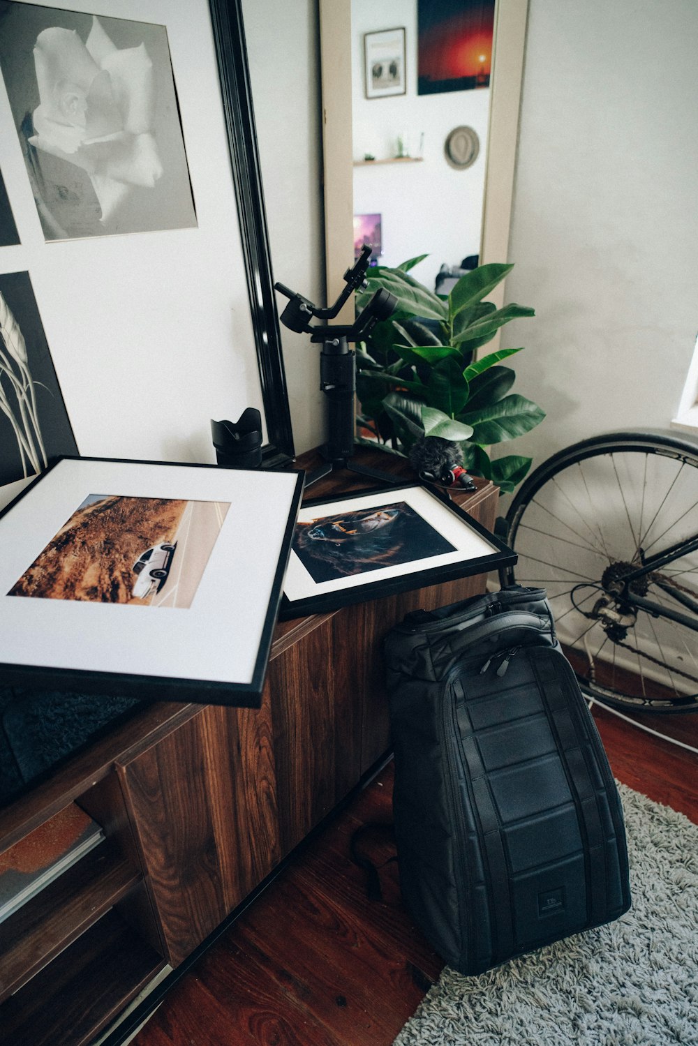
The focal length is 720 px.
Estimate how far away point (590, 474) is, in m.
1.529
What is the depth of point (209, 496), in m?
0.889
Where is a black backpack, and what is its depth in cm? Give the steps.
Position in the image: (498, 783)
Edge pixels: (470, 601), (526, 950)
Apparent size = √((526 − 470)² + (950 − 601)²) = 353 px
True size ≈ 49.2 cm
Distance from the camera = focal length × true size ÷ apparent size = 720 × 49.2 ÷ 353 = 100.4 cm
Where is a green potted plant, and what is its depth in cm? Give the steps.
Position in the image: (442, 371)
Edge pixels: (396, 269), (503, 490)
Apparent size = √((503 − 396)² + (490 − 269)²) = 246 px
True size ≈ 43.4 cm
Distance from the camera = focal length × true size ÷ apparent size = 720 × 43.4 ÷ 246 = 127.0 cm
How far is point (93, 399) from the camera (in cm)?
98.3
